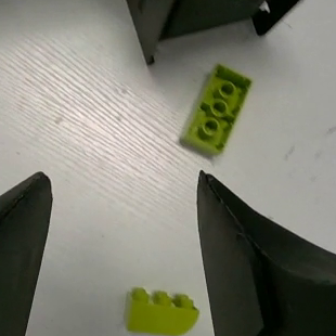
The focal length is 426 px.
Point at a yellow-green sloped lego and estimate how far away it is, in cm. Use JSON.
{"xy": [162, 311], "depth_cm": 28.5}
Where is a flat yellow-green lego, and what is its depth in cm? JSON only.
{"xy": [217, 108], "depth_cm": 33.3}
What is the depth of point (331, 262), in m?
0.074
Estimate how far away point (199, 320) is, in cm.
31.8
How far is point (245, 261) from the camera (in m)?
0.082
